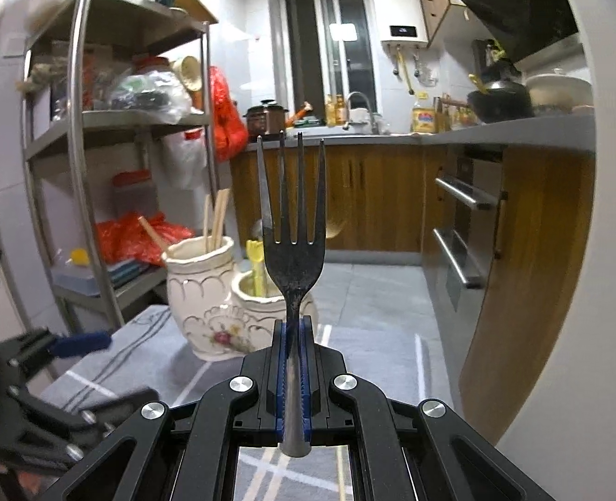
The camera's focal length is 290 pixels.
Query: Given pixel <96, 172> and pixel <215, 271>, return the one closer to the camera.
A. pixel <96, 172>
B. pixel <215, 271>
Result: B
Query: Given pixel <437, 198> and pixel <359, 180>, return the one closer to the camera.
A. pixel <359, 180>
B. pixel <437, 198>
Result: B
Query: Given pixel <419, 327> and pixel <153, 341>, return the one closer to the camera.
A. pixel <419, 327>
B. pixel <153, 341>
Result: B
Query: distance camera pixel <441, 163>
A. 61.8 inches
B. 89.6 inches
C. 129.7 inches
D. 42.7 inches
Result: D
